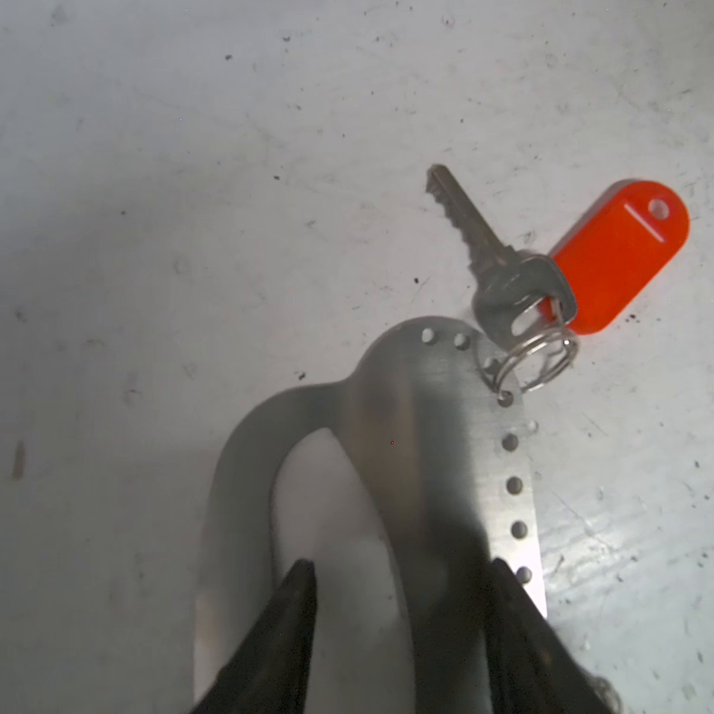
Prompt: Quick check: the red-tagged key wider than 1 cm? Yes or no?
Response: Yes.

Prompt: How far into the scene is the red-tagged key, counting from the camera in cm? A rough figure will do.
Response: 11 cm.

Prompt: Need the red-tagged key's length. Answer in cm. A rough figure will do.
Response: 4 cm.

